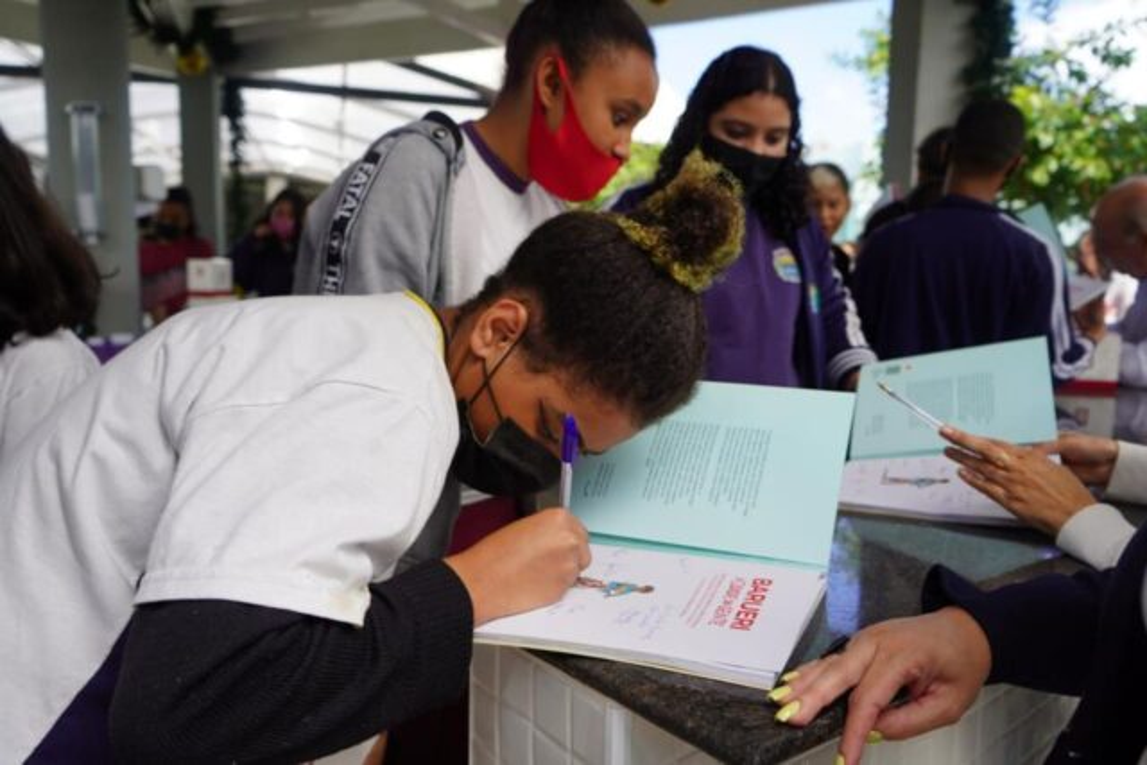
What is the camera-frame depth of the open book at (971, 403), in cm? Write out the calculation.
Edge pixels: (850, 431), (1058, 431)
Real size across the line of sight ≈ 30.3 cm
Size in the image = 1058 - 850 = 208 px
Focal length ≈ 890 px
Depth = focal length × real size / size in the image = 890 × 30.3 / 208 = 129.6 cm
